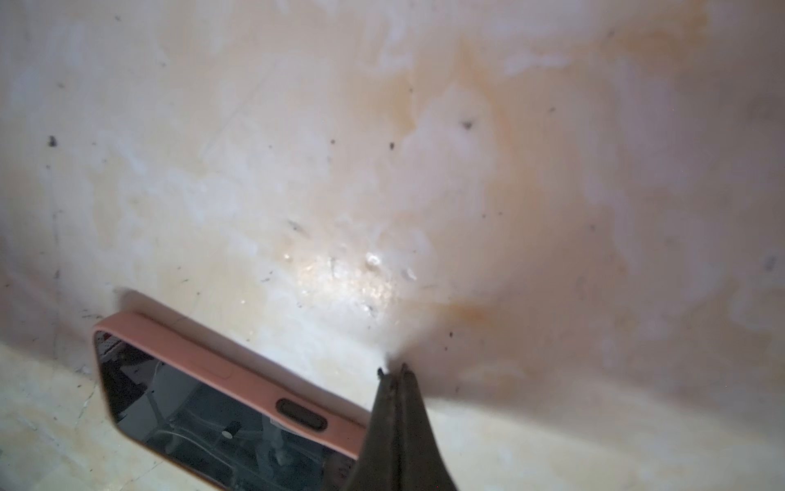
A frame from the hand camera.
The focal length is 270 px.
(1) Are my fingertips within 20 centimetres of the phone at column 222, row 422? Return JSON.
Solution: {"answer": true}
